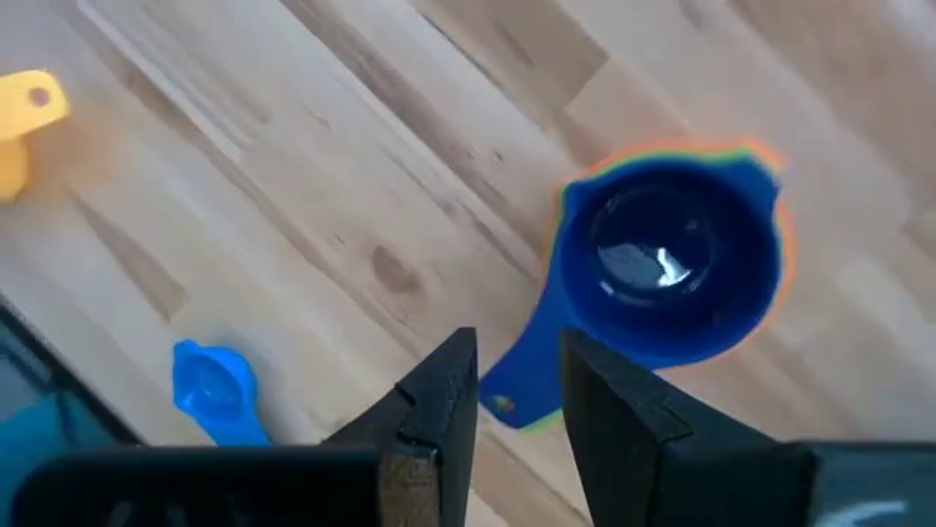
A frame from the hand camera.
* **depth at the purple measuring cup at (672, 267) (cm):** 20.2
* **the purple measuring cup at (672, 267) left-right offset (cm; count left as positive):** -7.2
